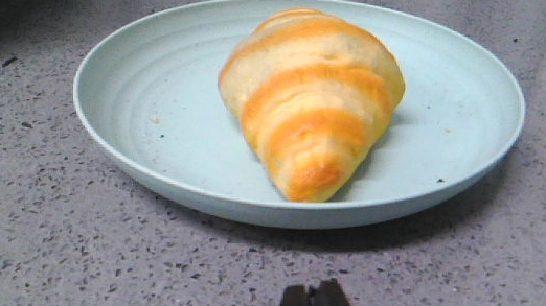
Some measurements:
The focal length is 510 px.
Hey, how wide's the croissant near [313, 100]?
~7.4 centimetres
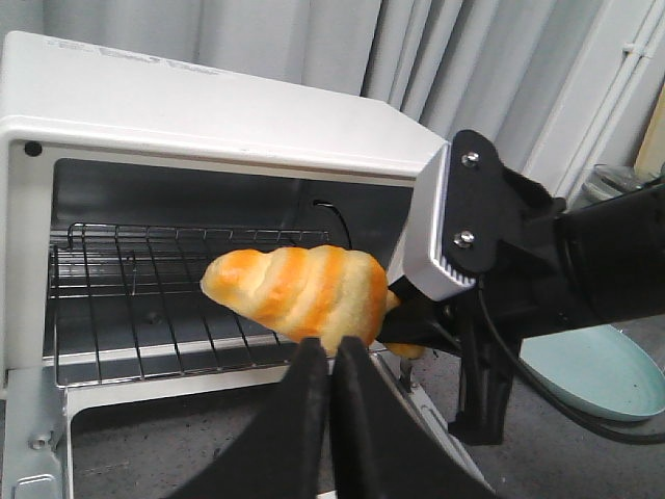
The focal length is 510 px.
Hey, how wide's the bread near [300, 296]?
~6.2 centimetres
